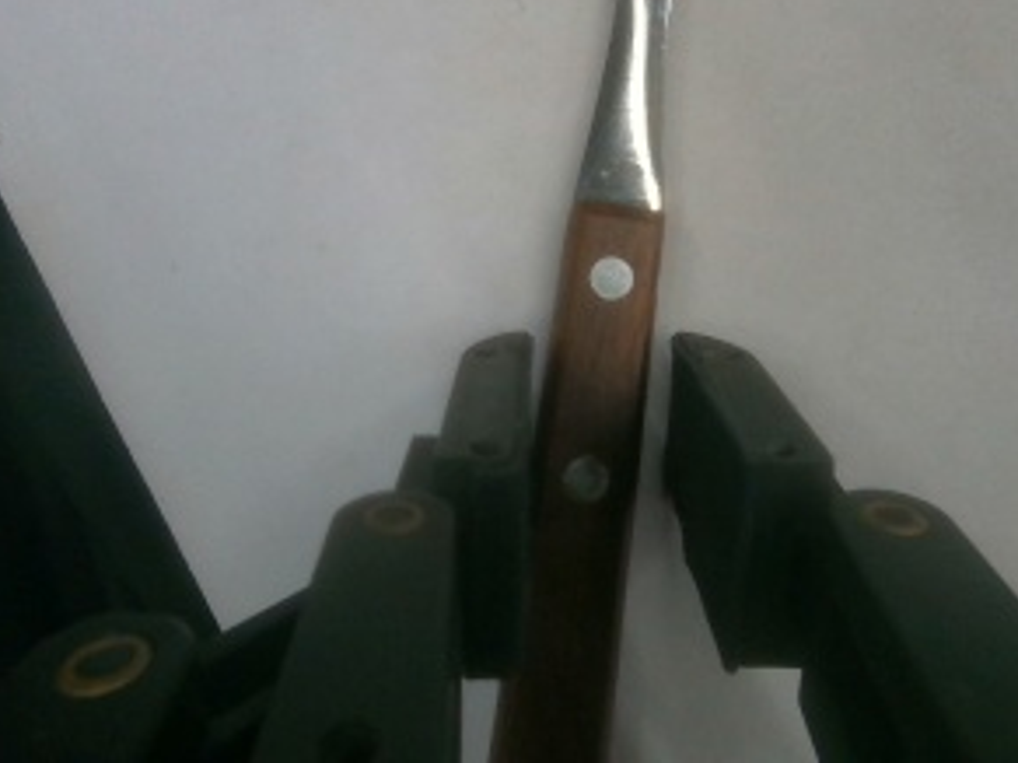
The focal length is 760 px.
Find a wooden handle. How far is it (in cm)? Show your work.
Pixel: (557, 694)
Edges: (545, 481), (631, 494)
Span in pixels = √((631 - 545)² + (494 - 481)²) = 87 px
Real span ≈ 1.0 cm
Distance from the camera = focal length · real span / span in pixels = 760 · 1.0 / 87 = 8.7 cm
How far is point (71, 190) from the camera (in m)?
0.114
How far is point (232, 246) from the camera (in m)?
0.113
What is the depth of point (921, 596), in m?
0.058
